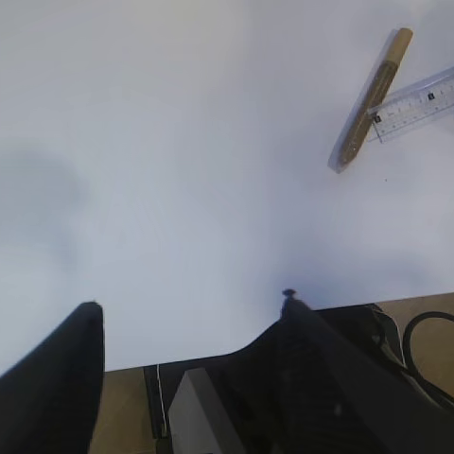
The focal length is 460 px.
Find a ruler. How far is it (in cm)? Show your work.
Location: (429, 99)
Endpoints: (418, 83), (434, 119)
Size in the image = sqrt((434 - 418)^2 + (119 - 83)^2) = 39 px
Physical size: about 3.3 cm
Depth = focal length * physical size / size in the image = 460 * 3.3 / 39 = 38.9 cm
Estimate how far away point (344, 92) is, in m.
0.38
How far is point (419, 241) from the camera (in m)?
0.38
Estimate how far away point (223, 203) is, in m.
0.37
